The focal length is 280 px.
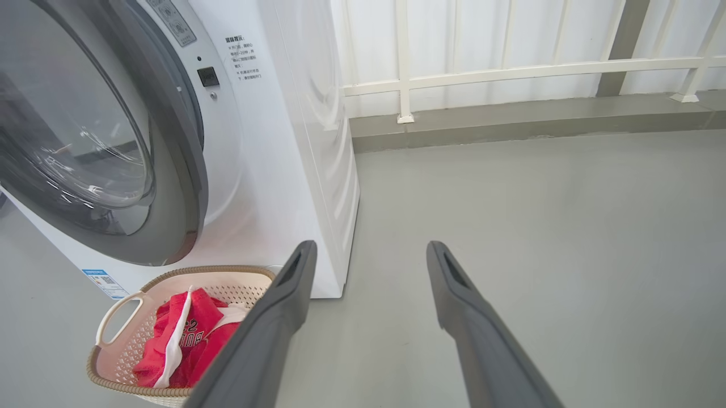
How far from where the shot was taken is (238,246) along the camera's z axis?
53.1cm

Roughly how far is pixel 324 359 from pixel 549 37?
145.3 centimetres

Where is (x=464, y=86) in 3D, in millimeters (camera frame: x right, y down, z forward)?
(499, -669, 1318)

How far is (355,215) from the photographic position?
847 millimetres

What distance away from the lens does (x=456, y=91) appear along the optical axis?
1.333 metres

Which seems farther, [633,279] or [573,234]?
[573,234]

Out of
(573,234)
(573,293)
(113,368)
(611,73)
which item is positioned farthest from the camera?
(611,73)

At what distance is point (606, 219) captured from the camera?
28.78 inches

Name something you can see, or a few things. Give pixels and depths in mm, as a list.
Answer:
- low grey kerb (510, 121): 1146 mm

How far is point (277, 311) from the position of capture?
0.251 feet

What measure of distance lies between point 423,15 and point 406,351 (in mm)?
1267

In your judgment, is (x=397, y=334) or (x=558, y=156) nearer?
(x=397, y=334)

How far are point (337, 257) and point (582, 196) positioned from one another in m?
0.765

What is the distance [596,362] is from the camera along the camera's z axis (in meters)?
0.468

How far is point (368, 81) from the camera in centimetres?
127.1

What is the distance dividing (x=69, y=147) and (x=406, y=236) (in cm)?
73.0

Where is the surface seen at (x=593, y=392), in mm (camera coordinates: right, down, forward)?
(380, 270, 433)

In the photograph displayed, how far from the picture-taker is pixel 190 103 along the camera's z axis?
38.5 centimetres
